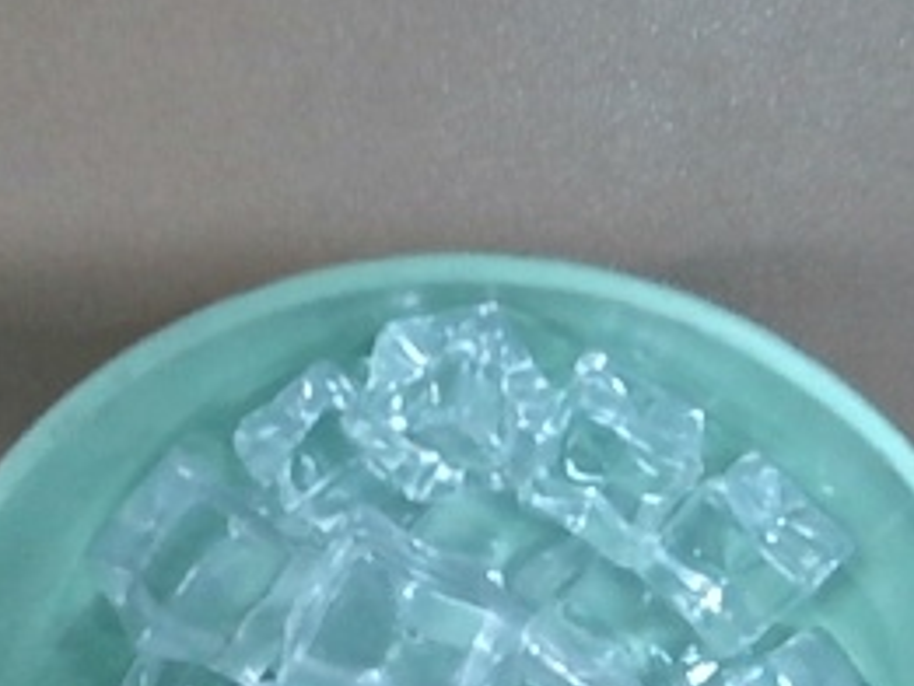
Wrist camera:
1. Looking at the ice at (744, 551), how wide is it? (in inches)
My estimate is 0.9 in.
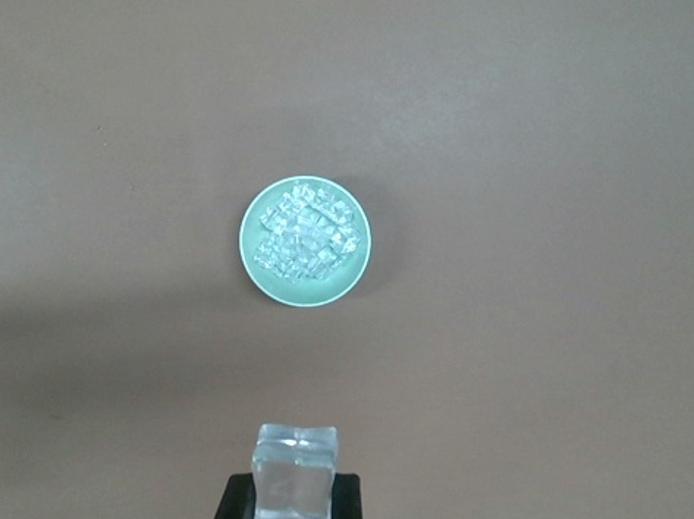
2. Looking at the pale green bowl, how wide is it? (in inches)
My estimate is 5.3 in.
